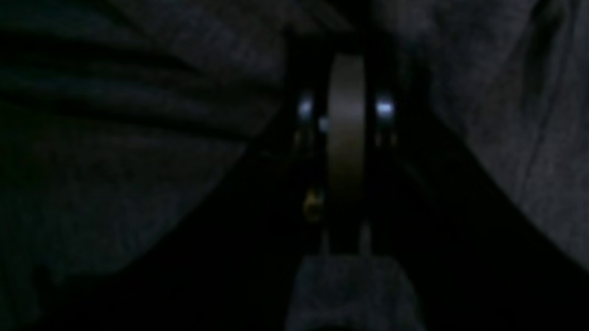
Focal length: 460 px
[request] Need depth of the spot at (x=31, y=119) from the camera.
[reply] Approximately 11.4 cm.
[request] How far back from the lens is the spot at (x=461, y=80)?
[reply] Approximately 10.4 cm.
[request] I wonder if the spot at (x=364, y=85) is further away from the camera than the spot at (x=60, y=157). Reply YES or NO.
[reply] NO.
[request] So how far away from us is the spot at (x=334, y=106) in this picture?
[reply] Approximately 9.1 cm.
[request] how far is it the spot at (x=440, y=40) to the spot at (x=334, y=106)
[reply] Approximately 3.4 cm.
